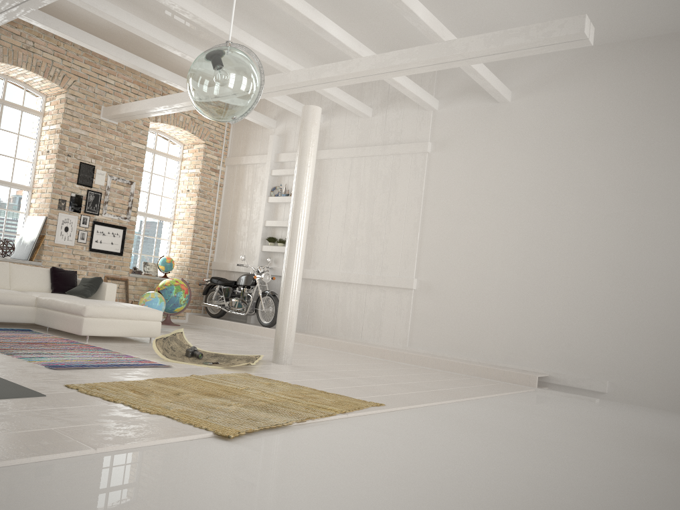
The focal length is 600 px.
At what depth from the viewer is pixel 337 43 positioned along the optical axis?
772 centimetres

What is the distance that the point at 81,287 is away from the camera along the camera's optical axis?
7.76 metres

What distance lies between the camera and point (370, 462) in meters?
3.26

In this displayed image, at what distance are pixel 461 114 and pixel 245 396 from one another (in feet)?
22.2

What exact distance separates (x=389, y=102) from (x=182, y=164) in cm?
459

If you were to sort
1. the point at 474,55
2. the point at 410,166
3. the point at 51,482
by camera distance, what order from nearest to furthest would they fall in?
the point at 51,482, the point at 474,55, the point at 410,166

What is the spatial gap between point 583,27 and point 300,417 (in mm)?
4337

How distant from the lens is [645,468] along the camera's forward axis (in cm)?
422

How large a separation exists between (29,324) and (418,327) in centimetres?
581

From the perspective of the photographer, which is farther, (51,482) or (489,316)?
(489,316)

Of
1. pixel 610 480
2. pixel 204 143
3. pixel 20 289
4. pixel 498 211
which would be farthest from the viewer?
pixel 204 143

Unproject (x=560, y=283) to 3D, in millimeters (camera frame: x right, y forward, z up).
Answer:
(2993, 8694, -390)

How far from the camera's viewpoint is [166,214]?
39.8 feet

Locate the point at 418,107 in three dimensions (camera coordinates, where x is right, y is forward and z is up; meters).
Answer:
(1.29, 10.23, 2.47)

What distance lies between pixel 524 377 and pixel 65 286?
632 cm

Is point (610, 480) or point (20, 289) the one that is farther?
point (20, 289)

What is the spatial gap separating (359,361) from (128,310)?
135 inches

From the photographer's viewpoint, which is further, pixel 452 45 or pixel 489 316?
pixel 489 316

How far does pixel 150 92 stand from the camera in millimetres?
10793

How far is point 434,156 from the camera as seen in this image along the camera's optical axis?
997 cm

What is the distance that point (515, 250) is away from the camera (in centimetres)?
908

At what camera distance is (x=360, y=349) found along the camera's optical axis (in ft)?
31.5

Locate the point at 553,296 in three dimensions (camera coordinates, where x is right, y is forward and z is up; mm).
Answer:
(2914, 8719, -567)
